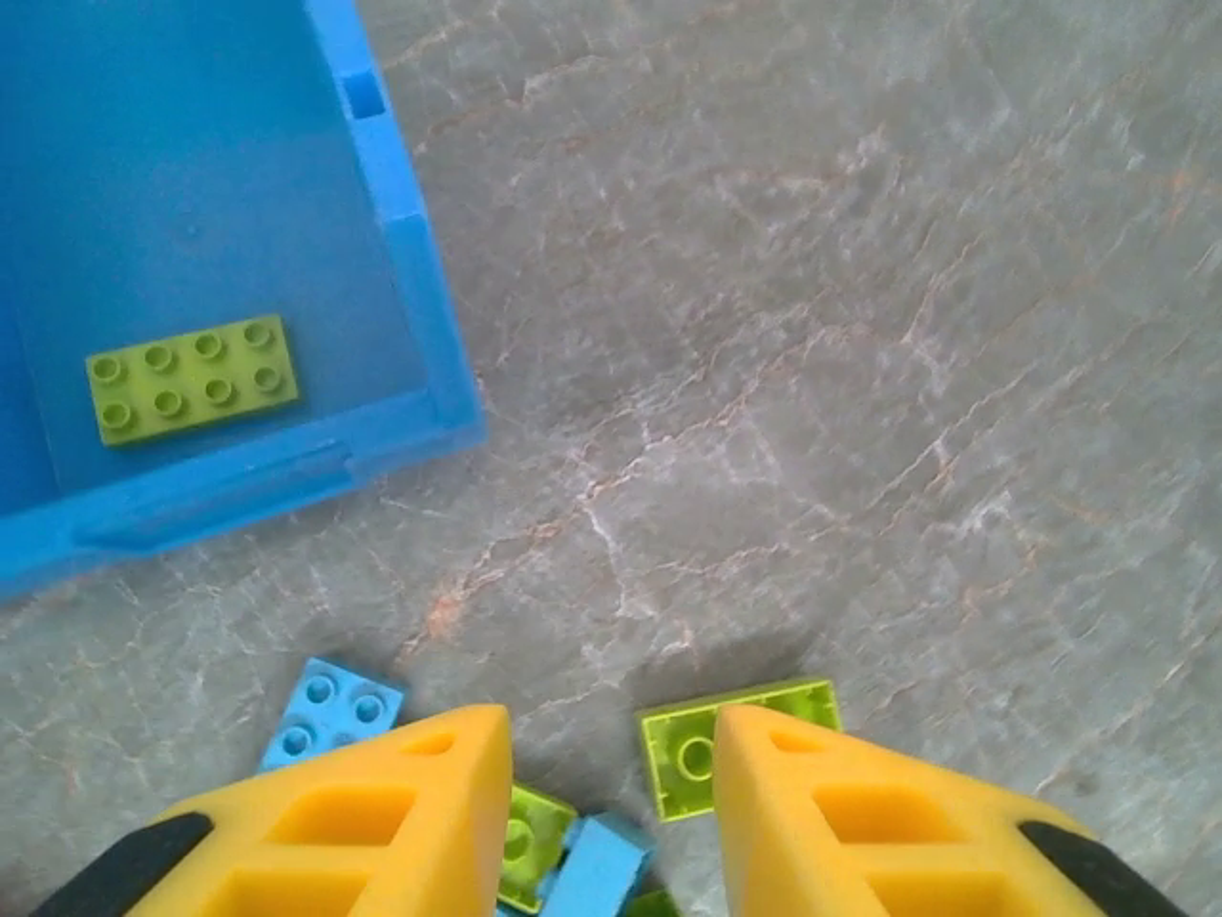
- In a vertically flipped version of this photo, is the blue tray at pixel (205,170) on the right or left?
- Left
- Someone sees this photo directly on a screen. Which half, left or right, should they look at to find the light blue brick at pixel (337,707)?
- Left
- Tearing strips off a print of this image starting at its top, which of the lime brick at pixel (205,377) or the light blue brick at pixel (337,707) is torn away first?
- The lime brick
